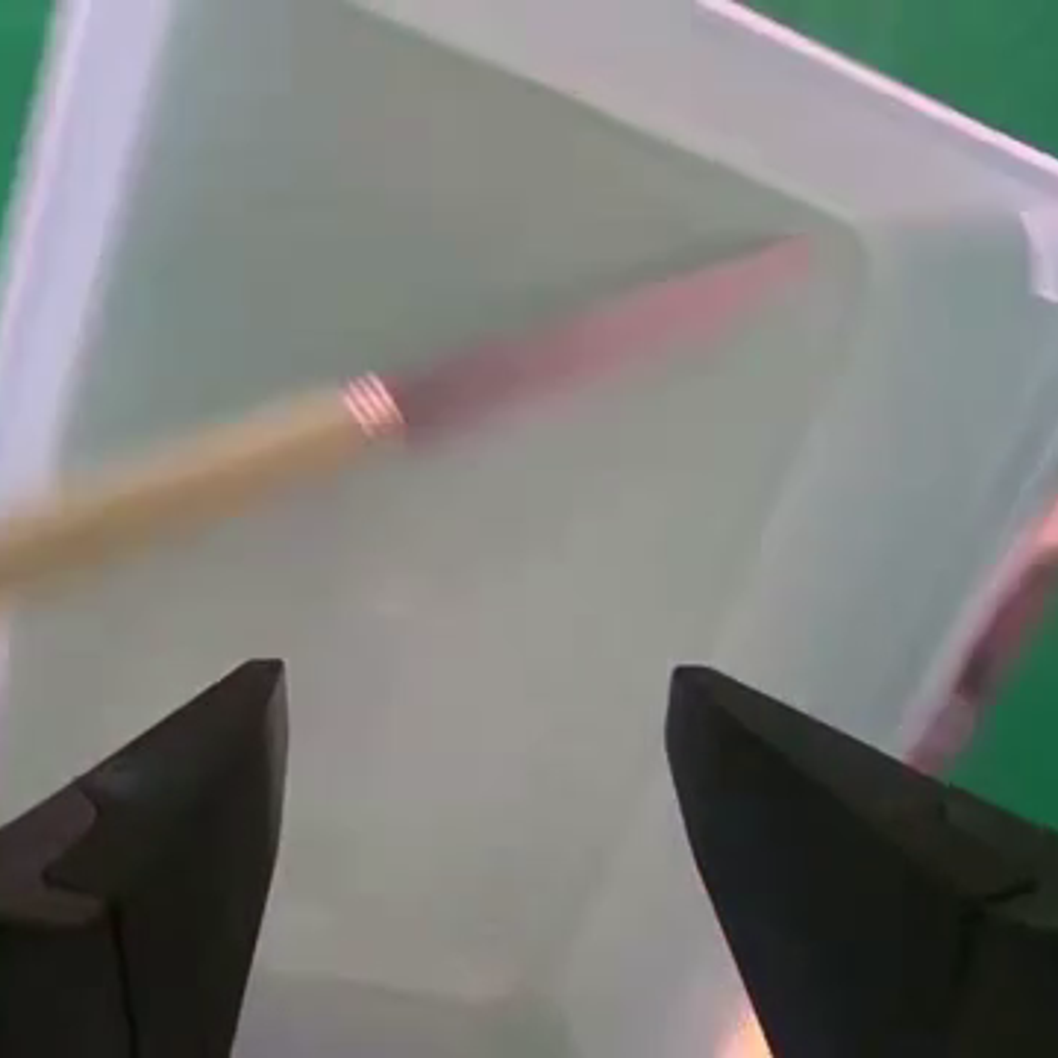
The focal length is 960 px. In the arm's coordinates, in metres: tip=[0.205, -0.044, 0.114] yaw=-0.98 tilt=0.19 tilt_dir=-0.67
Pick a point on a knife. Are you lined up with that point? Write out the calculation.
Knife: at (207, 468)
Going straight down, the gripper lands at: (349, 477)
Error right in the picture: about -0.031 m
Error up in the picture: about 0.015 m
Picture right, in the arm's axes = (cos(yaw), sin(yaw)) = (cos(-0.98), sin(-0.98)) = (0.557, -0.830)
Picture up, in the arm's axes = (-sin(yaw), cos(yaw)) = (0.830, 0.557)
Move = error right * picture right + error up * picture up = -0.031 * (0.557, -0.830) + 0.015 * (0.830, 0.557) = (-0.005, 0.034) m
Goal = tip + move = (0.205, -0.044) + (-0.005, 0.034) = (0.200, -0.010) m
Length of the move = sqrt((-0.005)^2 + 0.034^2) = 0.034 m
Lined up (within 0.02 m)? 0.034 >= 0.02, so no
